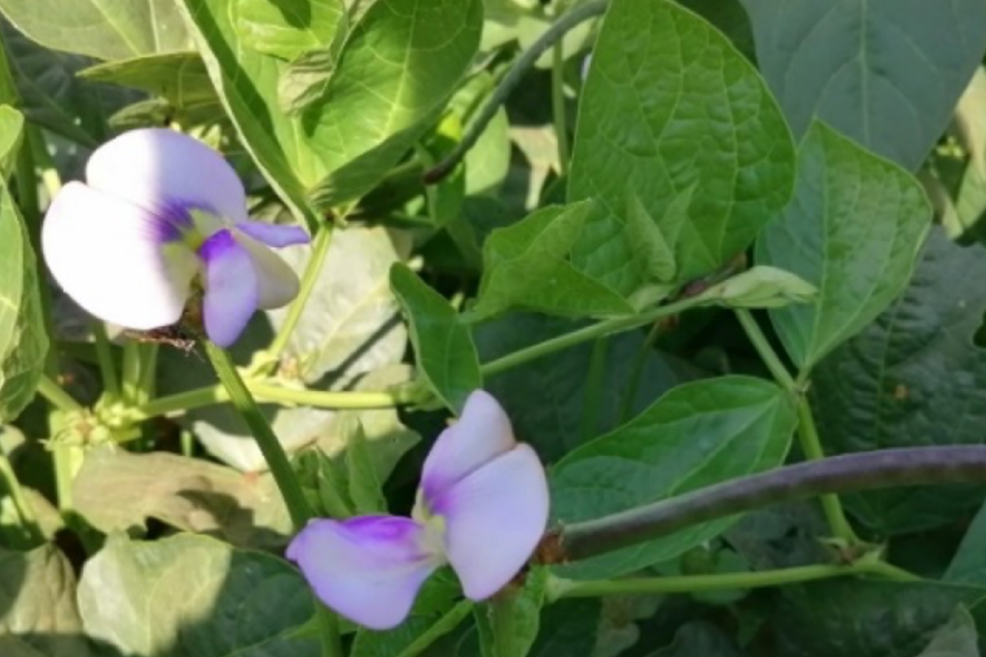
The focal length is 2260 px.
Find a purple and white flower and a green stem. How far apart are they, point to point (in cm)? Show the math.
Purple and white flower: at (166, 238), depth ≈ 26.0 cm
Green stem: at (700, 582), depth ≈ 32.0 cm
Difference across the image ≈ 7.6 cm
Depth difference = 32.0 - 26.0 = 6.0 cm
Distance = sqrt(difference across the image^2 + depth difference^2) = sqrt(7.6^2 + 6.0^2) = 9.7 cm
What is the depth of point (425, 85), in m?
0.31
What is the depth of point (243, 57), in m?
0.31
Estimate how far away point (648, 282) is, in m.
0.32
